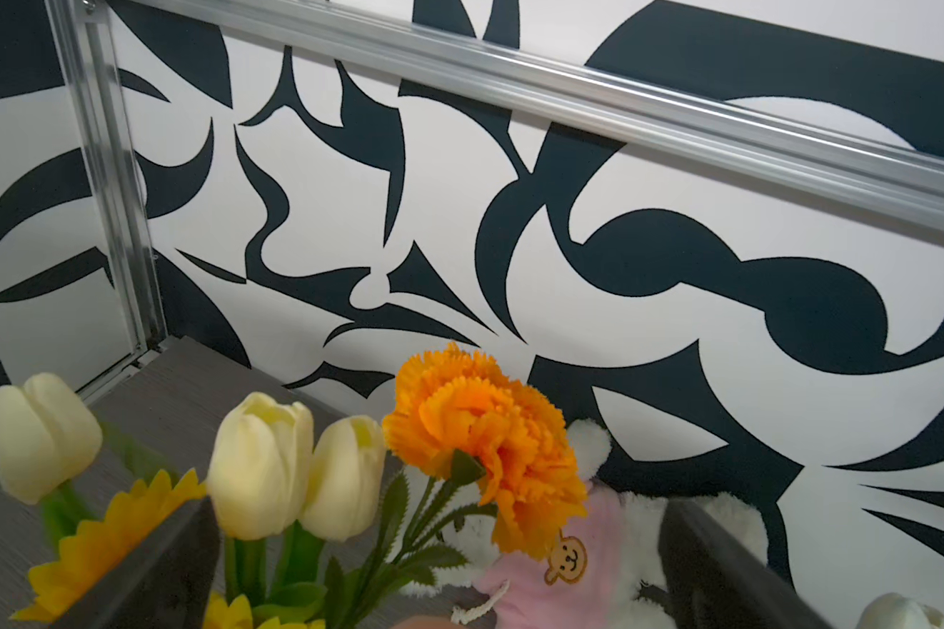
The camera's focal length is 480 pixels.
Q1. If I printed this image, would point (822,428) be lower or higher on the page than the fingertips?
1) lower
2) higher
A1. 2) higher

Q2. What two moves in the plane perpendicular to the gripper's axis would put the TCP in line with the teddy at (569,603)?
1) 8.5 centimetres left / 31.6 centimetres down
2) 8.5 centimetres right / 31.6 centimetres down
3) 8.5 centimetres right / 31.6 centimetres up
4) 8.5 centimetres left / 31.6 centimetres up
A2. 2) 8.5 centimetres right / 31.6 centimetres down

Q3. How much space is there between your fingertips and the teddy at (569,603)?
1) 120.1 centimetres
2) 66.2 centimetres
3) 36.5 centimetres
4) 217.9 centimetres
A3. 3) 36.5 centimetres

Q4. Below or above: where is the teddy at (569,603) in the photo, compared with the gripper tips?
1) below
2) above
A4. 1) below

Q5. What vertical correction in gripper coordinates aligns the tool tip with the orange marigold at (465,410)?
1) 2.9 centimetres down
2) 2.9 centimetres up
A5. 1) 2.9 centimetres down

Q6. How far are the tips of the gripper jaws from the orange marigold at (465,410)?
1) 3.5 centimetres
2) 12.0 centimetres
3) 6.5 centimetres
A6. 3) 6.5 centimetres

